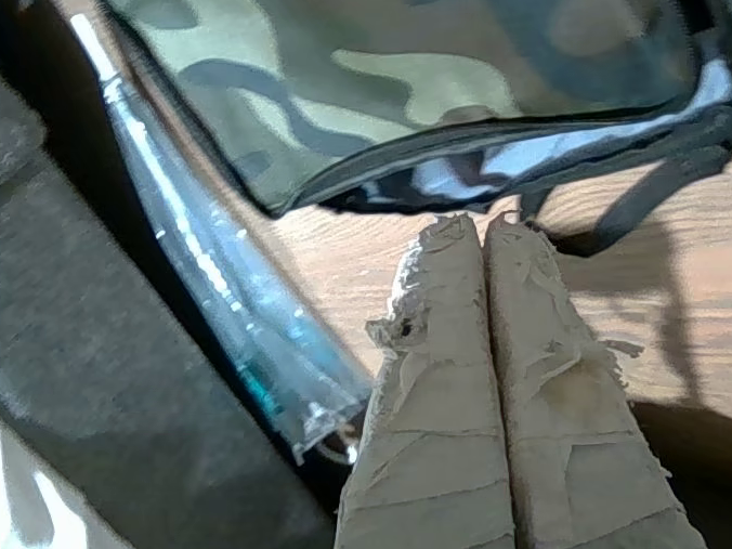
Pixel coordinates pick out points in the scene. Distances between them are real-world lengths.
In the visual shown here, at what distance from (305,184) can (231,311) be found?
0.46m

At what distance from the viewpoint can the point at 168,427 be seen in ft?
2.81

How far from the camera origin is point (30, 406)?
74.4 centimetres

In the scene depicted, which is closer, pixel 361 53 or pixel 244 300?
pixel 361 53

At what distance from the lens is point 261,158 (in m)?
0.45

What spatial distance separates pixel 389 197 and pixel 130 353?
499 millimetres

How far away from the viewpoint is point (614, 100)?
29.4 cm

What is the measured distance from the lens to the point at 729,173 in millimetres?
470

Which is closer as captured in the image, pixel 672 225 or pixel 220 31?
pixel 220 31

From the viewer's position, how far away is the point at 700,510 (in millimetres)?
657

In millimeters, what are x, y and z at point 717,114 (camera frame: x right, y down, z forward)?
(154, -70, 293)

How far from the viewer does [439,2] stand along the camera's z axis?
31.8 centimetres

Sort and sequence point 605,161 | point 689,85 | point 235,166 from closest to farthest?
point 689,85, point 605,161, point 235,166

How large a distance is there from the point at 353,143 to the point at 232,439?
602 millimetres

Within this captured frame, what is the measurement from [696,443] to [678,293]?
19.6 centimetres

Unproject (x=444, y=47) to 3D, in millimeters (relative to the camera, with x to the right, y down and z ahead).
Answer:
(39, -110, 337)

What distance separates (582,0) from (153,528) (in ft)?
2.53

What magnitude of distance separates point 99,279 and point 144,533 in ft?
0.98

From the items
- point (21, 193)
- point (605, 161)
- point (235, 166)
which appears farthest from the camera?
point (21, 193)

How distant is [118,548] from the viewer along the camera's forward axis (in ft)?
2.62

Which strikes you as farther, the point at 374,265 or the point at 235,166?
the point at 374,265

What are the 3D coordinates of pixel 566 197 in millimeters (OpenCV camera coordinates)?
(163, -62, 554)

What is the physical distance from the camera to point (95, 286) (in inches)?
31.48
